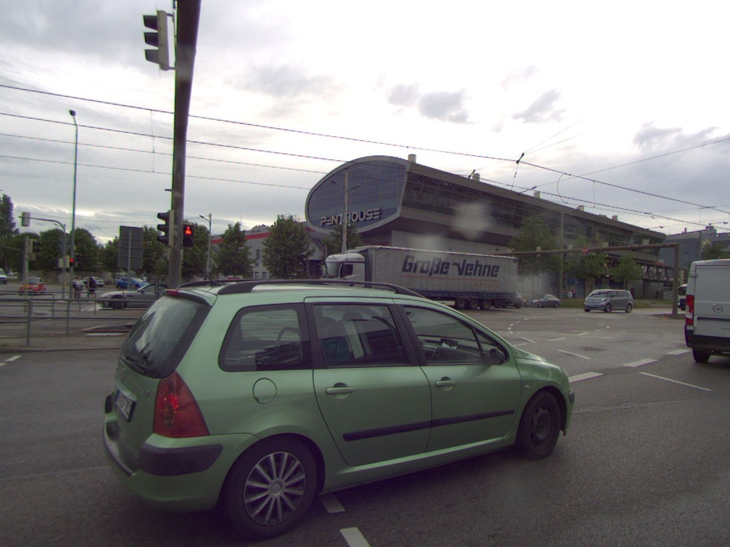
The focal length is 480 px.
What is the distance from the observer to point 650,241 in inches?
1548

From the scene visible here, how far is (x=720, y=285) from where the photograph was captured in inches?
383

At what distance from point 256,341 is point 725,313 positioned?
407 inches

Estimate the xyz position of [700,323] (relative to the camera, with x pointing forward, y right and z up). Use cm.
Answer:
(1023, 688, -100)

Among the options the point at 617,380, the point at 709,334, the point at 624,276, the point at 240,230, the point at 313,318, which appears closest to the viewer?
the point at 313,318

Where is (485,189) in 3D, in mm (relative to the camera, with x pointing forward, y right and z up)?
(68757, 16883, 11429)

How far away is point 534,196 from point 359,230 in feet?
101

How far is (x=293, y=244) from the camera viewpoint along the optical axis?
193ft

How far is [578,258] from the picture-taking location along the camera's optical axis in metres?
66.3

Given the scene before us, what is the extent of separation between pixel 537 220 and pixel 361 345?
5742 cm

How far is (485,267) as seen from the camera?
122ft

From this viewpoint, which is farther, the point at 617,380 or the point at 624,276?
the point at 624,276

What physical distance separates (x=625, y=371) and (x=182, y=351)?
836 centimetres

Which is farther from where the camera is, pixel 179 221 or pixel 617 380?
pixel 179 221

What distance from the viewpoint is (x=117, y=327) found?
8.18 ft

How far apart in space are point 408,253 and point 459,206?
117ft

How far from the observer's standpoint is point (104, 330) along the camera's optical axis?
2.46 metres

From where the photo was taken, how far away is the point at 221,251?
6467 centimetres

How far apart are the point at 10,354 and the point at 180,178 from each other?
578 centimetres

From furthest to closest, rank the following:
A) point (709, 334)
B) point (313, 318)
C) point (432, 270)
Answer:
point (432, 270), point (709, 334), point (313, 318)

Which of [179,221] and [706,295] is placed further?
[179,221]

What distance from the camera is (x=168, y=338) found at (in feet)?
12.7

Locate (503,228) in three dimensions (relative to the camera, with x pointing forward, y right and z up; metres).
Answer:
(74.60, 21.14, 6.57)
